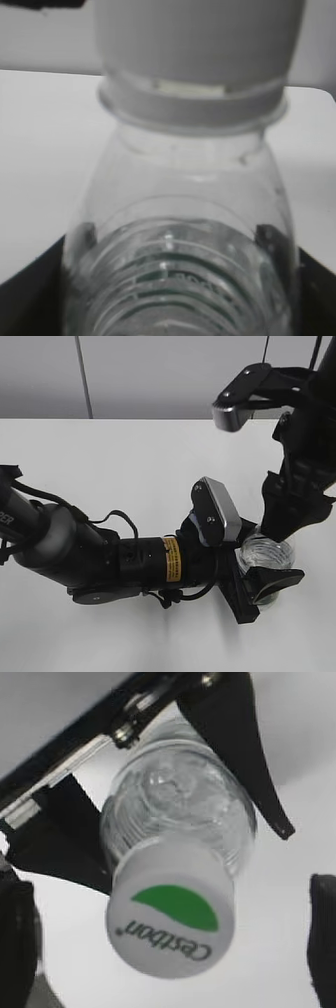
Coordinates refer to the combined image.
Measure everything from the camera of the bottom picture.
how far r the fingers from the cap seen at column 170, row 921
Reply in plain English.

Distance from the fingertips to the cap seen at column 170, row 921: 1.2cm.

